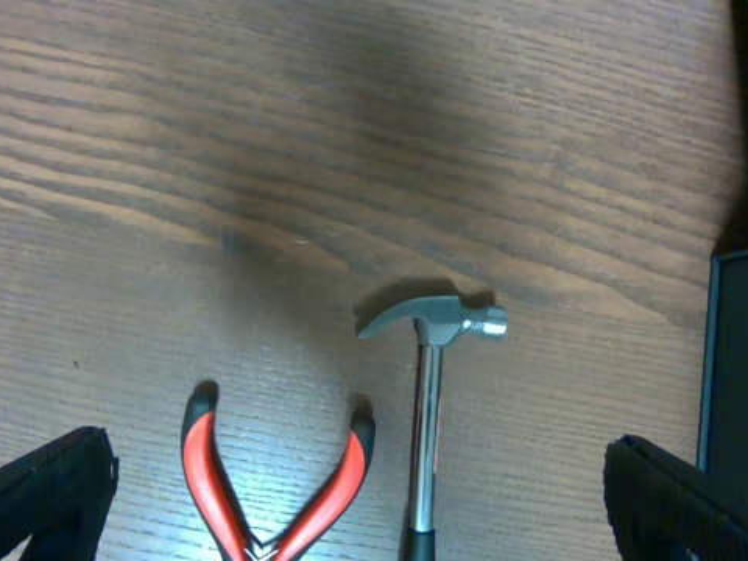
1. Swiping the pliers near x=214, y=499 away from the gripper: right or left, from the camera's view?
left
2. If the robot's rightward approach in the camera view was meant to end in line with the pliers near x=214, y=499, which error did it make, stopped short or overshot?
overshot
